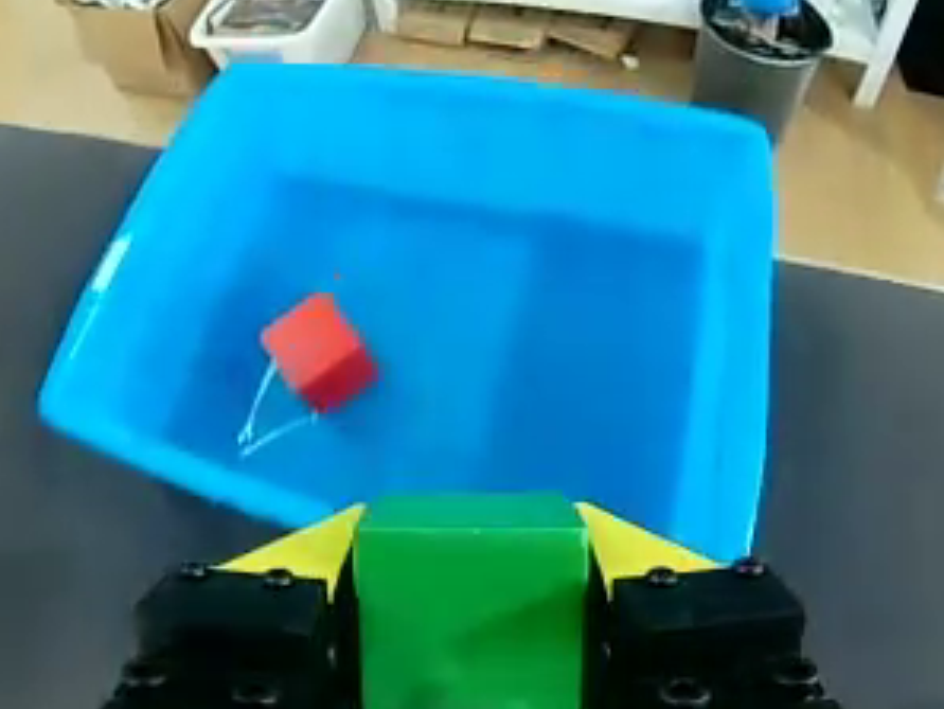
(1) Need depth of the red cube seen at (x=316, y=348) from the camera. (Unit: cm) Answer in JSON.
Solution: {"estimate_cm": 23.2}
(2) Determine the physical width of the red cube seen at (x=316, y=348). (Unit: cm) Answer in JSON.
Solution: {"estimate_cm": 3.1}
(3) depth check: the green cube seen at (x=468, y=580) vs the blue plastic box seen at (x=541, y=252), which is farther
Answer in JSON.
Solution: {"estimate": "blue plastic box"}
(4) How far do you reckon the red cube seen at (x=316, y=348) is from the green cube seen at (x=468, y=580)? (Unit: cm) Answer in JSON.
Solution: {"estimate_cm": 15.6}
